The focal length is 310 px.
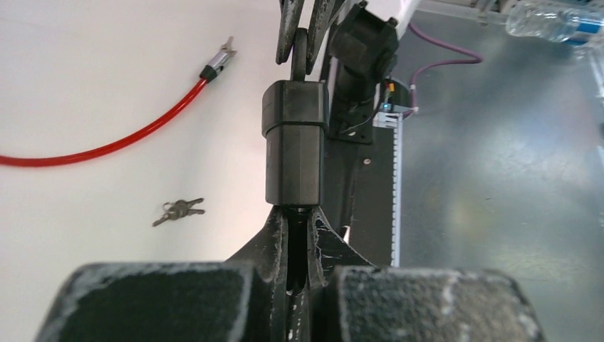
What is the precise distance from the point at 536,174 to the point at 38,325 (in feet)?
2.295

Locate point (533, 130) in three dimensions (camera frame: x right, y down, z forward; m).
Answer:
(0.387, -0.069, 0.512)

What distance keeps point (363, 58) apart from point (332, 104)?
11.9cm

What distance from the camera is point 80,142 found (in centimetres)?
44.9

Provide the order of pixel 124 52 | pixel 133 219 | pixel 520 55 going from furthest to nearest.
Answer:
1. pixel 520 55
2. pixel 124 52
3. pixel 133 219

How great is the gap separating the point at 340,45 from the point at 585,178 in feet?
1.446

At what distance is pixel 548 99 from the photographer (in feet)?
1.792

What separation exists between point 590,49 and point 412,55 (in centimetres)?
36.6

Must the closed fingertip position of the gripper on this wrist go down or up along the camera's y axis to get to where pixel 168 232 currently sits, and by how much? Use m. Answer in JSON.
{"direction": "down", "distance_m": 0.062}

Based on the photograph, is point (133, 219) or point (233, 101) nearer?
point (133, 219)

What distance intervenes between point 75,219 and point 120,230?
0.064m

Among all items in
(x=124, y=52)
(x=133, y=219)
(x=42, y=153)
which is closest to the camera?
(x=133, y=219)

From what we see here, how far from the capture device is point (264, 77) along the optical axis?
20.70 inches

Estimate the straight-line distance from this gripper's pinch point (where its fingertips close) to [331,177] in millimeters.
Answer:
303

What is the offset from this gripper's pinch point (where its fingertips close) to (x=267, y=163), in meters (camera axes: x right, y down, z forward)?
(-0.012, -0.021, -0.025)

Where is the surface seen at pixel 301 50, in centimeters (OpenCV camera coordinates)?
(-0.1, -5.1, 12.9)

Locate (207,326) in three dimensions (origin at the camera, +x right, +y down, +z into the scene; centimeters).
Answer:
(-1.0, 1.5, 3.0)

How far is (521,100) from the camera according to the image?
0.541 metres

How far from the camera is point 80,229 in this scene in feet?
1.293

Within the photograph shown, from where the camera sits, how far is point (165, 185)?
0.428 m

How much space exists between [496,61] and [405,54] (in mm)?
179

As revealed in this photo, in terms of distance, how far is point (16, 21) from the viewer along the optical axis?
1.785 feet

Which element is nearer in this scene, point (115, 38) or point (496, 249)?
point (496, 249)

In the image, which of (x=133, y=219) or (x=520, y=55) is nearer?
(x=133, y=219)

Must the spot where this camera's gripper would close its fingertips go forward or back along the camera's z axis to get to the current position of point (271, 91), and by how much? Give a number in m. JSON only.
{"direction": "back", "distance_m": 0.027}

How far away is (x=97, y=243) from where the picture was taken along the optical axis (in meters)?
0.389

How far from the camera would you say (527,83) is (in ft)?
1.840
